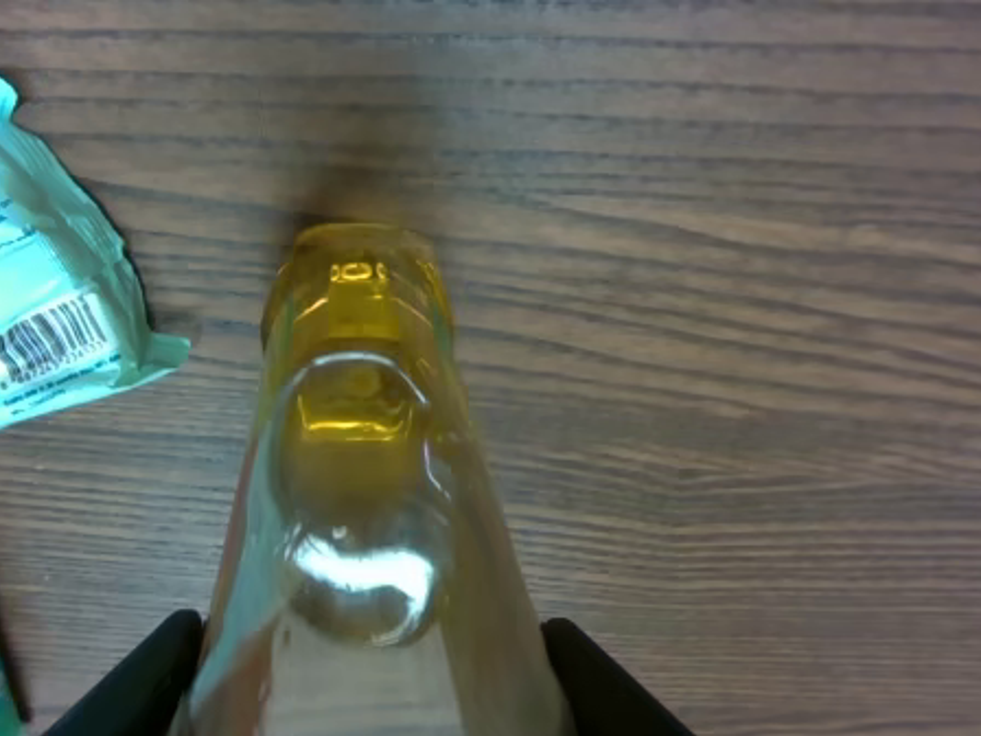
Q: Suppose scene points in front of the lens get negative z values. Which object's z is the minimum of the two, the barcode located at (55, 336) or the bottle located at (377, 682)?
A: the barcode
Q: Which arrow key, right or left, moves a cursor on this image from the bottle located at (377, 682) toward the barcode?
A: left
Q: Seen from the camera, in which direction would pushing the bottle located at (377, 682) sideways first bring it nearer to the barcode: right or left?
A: left
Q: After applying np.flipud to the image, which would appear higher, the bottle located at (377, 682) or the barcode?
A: the bottle
